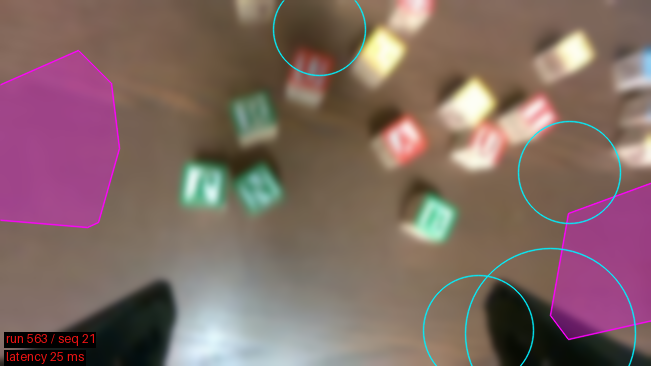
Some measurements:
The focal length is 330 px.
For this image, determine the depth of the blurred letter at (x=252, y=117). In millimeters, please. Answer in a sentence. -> The blurred letter at (x=252, y=117) sits 244 mm from the camera.
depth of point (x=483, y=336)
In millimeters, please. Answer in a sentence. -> The estimated depth of point (x=483, y=336) from the camera is 299 mm.
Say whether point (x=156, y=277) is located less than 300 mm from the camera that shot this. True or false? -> true
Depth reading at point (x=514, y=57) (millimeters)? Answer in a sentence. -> Relative to the camera, point (x=514, y=57) sits at a depth of 331 mm.
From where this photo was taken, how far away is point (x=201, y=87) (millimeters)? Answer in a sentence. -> The camera is separated from point (x=201, y=87) by 268 mm.
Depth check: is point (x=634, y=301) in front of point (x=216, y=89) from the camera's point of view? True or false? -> false
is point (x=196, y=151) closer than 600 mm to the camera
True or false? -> true
